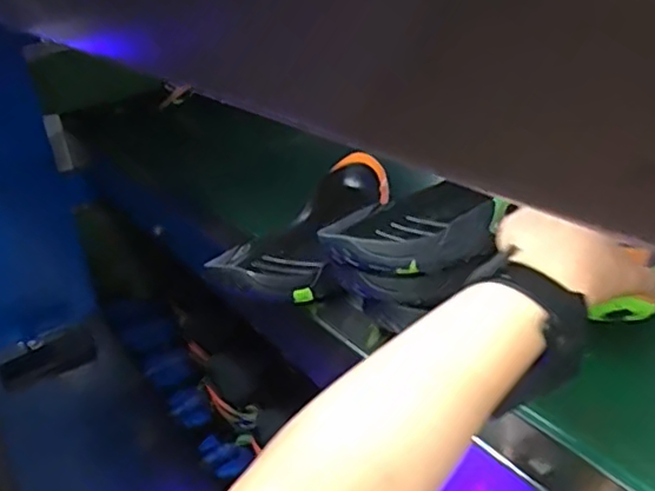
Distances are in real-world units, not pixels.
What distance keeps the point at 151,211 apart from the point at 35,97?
1.005 ft

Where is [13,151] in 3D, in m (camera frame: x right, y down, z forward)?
(-0.573, -0.172, 1.198)

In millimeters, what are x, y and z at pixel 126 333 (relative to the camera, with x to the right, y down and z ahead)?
(-408, 179, 1343)

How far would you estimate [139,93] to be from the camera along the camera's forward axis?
1.231 meters

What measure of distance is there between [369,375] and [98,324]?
1120 mm

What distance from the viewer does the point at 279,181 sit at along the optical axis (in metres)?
1.354

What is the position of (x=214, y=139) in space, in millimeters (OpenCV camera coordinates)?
(-223, -210, 1309)

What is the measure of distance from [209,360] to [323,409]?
759 millimetres

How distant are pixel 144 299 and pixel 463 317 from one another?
43.48 inches

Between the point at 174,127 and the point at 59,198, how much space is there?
0.264 m

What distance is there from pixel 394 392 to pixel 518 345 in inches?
2.65

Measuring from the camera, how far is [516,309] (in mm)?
336

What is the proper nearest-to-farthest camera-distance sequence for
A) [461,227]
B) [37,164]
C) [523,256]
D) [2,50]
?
[523,256] < [461,227] < [2,50] < [37,164]

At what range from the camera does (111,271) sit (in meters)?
1.375

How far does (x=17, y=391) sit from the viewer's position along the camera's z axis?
3.888ft

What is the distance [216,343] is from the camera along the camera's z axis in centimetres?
103.0

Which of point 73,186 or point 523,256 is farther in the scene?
point 73,186

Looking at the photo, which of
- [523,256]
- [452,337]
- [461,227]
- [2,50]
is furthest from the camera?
[2,50]

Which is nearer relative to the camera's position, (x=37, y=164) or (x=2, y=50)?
(x=2, y=50)

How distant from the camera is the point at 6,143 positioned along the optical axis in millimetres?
1182

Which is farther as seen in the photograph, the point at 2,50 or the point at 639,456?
the point at 2,50

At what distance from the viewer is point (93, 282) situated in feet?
4.567

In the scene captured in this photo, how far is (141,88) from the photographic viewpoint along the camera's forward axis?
1.228 meters
